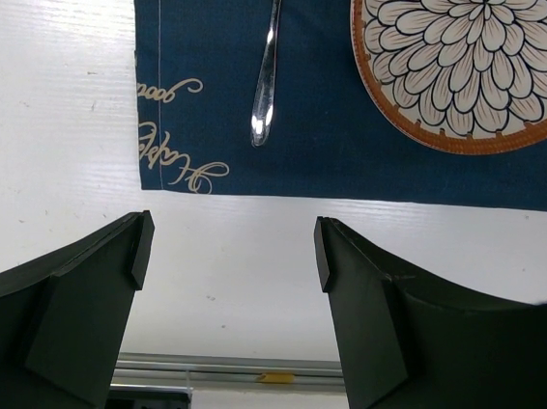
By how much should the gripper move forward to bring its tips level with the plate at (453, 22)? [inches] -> That'd be 6.9 inches.
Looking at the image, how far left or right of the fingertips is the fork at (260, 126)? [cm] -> It comes to 1.6 centimeters right.
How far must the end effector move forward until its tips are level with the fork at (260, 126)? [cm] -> 14.3 centimeters along the approach axis.
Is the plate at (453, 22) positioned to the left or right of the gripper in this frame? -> Hmm, right.
